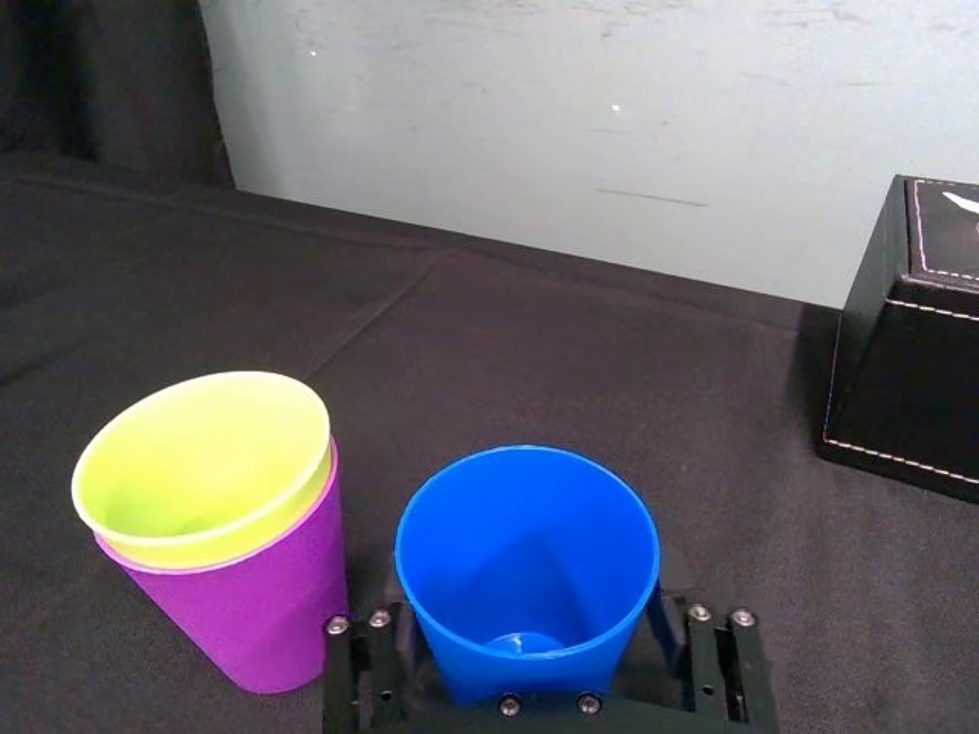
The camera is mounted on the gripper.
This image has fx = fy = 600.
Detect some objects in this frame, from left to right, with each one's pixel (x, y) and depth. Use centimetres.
yellow plastic cup: [210, 468]; 18.9 cm
purple plastic cup: [260, 615]; 16.1 cm
black leather box: [903, 401]; 24.8 cm

